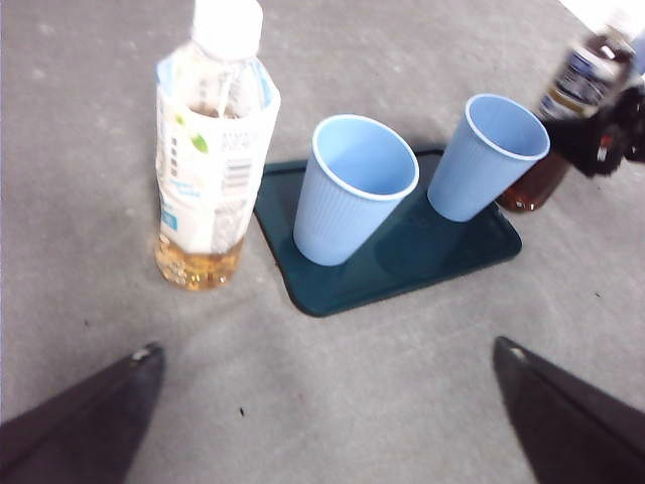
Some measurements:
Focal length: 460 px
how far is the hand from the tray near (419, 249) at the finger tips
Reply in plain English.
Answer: Estimated at 33.8 cm.
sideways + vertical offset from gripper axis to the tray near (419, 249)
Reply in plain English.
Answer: To center the tray near (419, 249) on the tool axis, the gripper moves 8.7 cm right and 9.3 cm down.
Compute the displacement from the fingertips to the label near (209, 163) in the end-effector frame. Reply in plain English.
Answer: 6.5 cm left, 2.5 cm up and 13.9 cm forward in the hand's frame.
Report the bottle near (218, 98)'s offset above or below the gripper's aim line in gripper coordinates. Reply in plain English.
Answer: In the end effector's frame, the vertical correction needed to align with the bottle near (218, 98) is 5.8 cm up.
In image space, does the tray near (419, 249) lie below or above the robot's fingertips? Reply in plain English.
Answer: The tray near (419, 249) appears above the robot's fingertips in the picture.
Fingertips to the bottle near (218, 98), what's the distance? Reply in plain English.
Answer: Estimated at 15.7 cm.
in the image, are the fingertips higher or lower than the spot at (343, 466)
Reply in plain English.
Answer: In the image, the fingertips appear higher than the spot at (343, 466).
